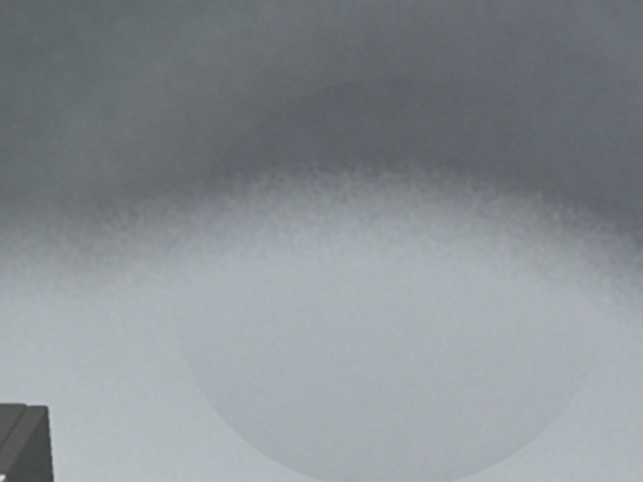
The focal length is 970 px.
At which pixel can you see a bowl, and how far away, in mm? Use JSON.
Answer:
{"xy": [327, 233], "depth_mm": 153}

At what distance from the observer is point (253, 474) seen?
0.540 ft

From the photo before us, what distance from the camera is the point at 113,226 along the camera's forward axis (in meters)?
0.151

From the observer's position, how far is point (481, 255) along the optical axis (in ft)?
0.503

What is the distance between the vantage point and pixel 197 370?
0.524ft

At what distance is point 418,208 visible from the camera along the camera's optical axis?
15.1cm

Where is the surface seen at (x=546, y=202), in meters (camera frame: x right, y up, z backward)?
(0.035, 0.006, -0.151)

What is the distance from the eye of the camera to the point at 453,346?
15.8cm

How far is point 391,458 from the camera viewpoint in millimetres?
164

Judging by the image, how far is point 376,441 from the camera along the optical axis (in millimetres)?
163

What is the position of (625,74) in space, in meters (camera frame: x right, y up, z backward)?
(0.044, 0.024, -0.142)
